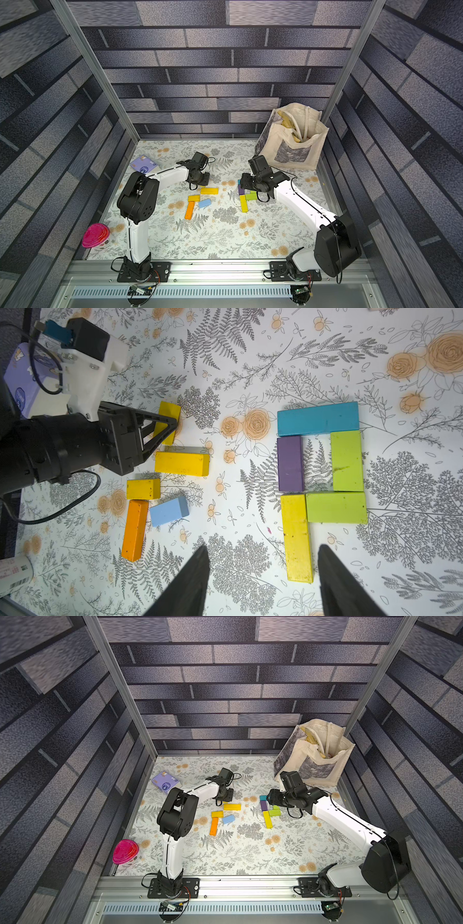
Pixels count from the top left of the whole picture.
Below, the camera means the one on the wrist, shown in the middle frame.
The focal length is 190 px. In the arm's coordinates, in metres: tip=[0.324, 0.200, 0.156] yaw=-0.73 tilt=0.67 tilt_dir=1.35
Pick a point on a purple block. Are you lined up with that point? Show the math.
Purple block: at (290, 464)
Spot straight below the gripper: (303, 507)
Gap right in the image ≈ -0.014 m
Gap up in the image ≈ 0.046 m
Image right, in the arm's axes = (cos(yaw), sin(yaw)) = (cos(-0.73), sin(-0.73)) = (0.745, -0.667)
Image up, in the arm's axes = (-sin(yaw), cos(yaw)) = (0.667, 0.745)
Move = gap right × image right + gap up × image up = -0.014 × (0.745, -0.667) + 0.046 × (0.667, 0.745) = (0.020, 0.044) m
Target = tip + move = (0.324, 0.200) + (0.020, 0.044) = (0.344, 0.244) m
Length of the move = √(0.020² + 0.044²) = 0.048 m
Lined up (within 0.02 m)? 0.048 ≥ 0.02, so no
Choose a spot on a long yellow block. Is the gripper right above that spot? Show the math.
Long yellow block: at (296, 537)
Spot straight below the gripper: (303, 507)
Gap right in the image ≈ -0.008 m
Gap up in the image ≈ -0.033 m
Image right, in the arm's axes = (cos(yaw), sin(yaw)) = (cos(-0.73), sin(-0.73)) = (0.745, -0.667)
Image up, in the arm's axes = (-sin(yaw), cos(yaw)) = (0.667, 0.745)
Move = gap right × image right + gap up × image up = -0.008 × (0.745, -0.667) + (-0.033) × (0.667, 0.745) = (-0.028, -0.019) m
Target = tip + move = (0.324, 0.200) + (-0.028, -0.019) = (0.296, 0.181) m
Length of the move = √((-0.028)² + (-0.019)²) = 0.034 m
Lined up (within 0.02 m)? 0.034 ≥ 0.02, so no
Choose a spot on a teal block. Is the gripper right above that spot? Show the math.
Teal block: at (317, 419)
Spot straight below the gripper: (303, 507)
Gap right in the image ≈ 0.018 m
Gap up in the image ≈ 0.094 m
Image right, in the arm's axes = (cos(yaw), sin(yaw)) = (cos(-0.73), sin(-0.73)) = (0.745, -0.667)
Image up, in the arm's axes = (-sin(yaw), cos(yaw)) = (0.667, 0.745)
Move = gap right × image right + gap up × image up = 0.018 × (0.745, -0.667) + 0.094 × (0.667, 0.745) = (0.076, 0.058) m
Target = tip + move = (0.324, 0.200) + (0.076, 0.058) = (0.400, 0.258) m
Length of the move = √(0.076² + 0.058²) = 0.096 m
Lined up (within 0.02 m)? 0.096 ≥ 0.02, so no
